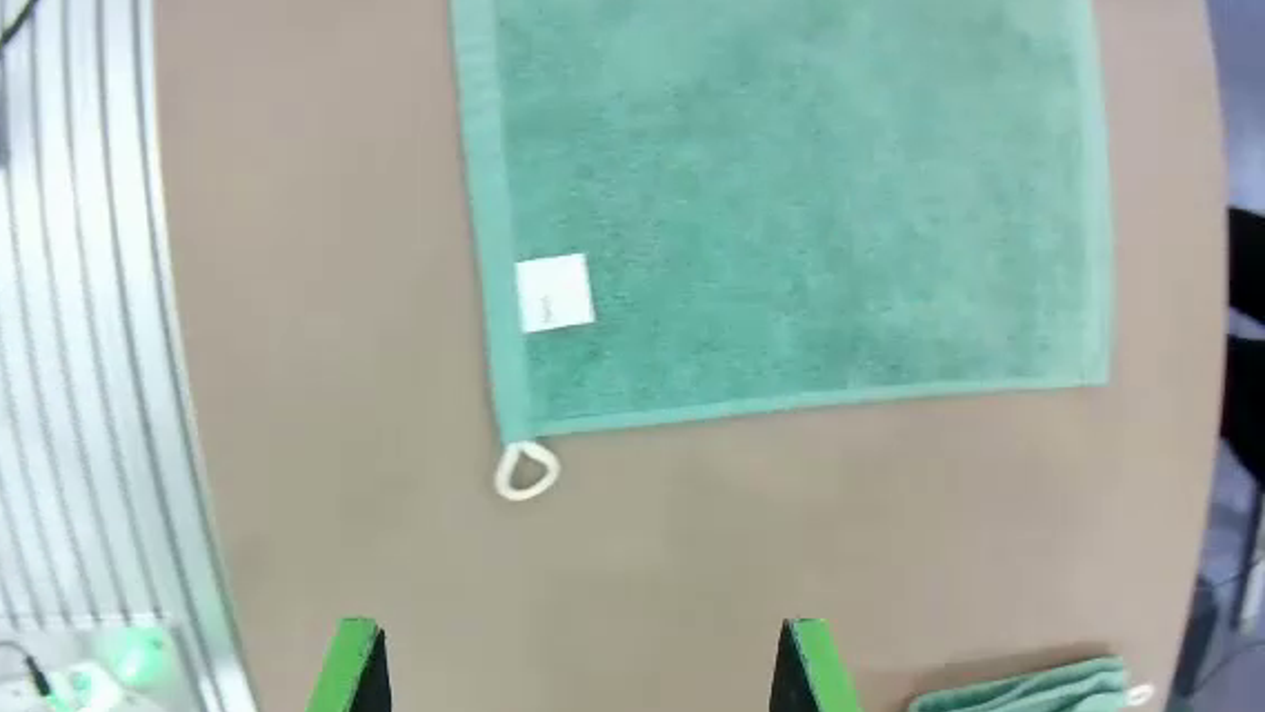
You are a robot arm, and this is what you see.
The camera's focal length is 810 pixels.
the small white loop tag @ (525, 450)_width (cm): 2.8
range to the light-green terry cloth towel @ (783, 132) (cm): 34.4
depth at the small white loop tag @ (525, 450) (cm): 37.9
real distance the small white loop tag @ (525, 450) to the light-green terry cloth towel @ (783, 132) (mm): 193
